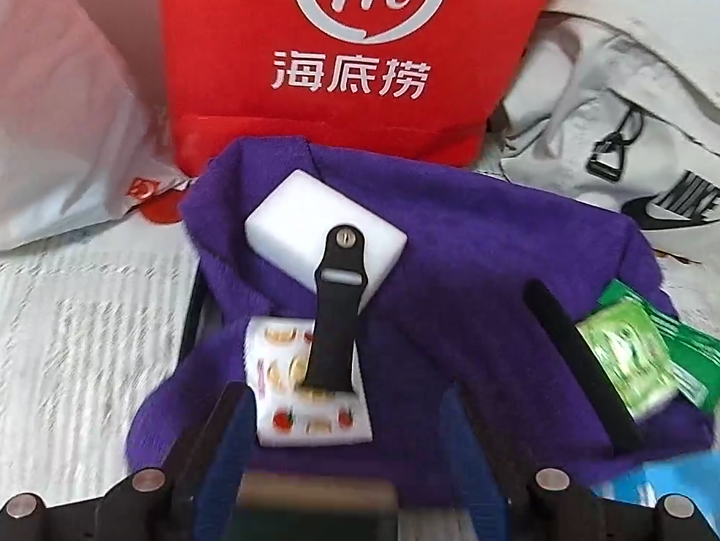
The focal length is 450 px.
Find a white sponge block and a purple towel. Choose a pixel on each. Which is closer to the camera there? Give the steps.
White sponge block: at (314, 225), depth ≈ 25.0 cm
Purple towel: at (467, 298), depth ≈ 28.5 cm
Compare the depths: 25.0 < 28.5
Answer: white sponge block
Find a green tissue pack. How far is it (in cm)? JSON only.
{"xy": [628, 357], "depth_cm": 24.7}
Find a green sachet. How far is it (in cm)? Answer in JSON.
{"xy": [701, 357], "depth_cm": 24.4}
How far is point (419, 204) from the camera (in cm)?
31.3
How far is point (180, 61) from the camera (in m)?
0.229
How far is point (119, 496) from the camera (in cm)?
6.7
